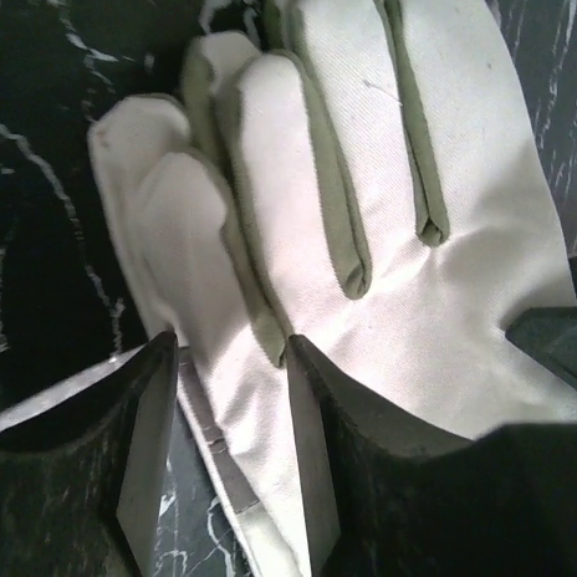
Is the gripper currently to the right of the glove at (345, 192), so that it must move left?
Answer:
no
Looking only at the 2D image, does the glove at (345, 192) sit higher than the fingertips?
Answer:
Yes.
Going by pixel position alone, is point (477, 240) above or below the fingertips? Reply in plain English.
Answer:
Point (477, 240) appears above the fingertips in the photo.
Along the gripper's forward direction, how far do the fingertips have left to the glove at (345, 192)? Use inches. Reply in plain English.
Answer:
Around 1.2in forward.
